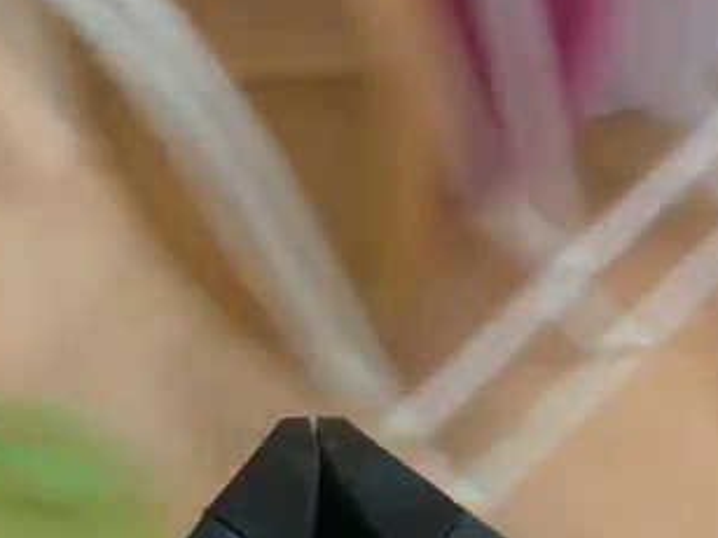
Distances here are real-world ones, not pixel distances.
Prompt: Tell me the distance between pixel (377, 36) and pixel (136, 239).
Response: Approx. 0.173 meters

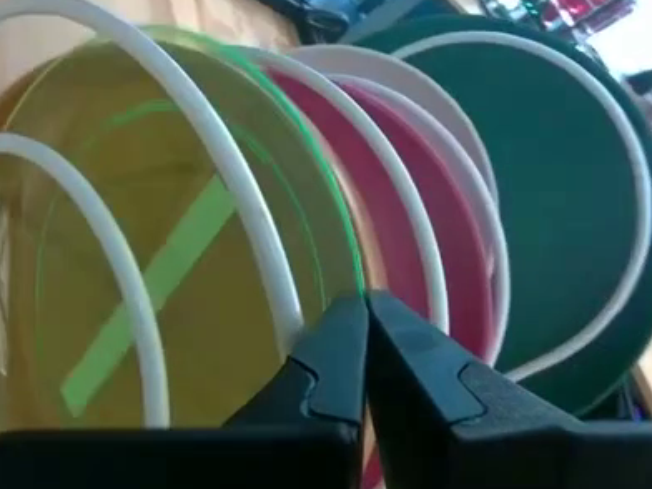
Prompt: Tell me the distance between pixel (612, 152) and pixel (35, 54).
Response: Approx. 0.321 meters

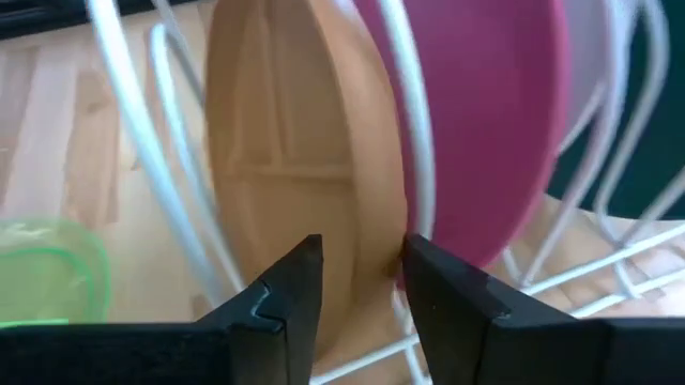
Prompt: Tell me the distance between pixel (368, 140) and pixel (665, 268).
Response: Approx. 0.256 meters

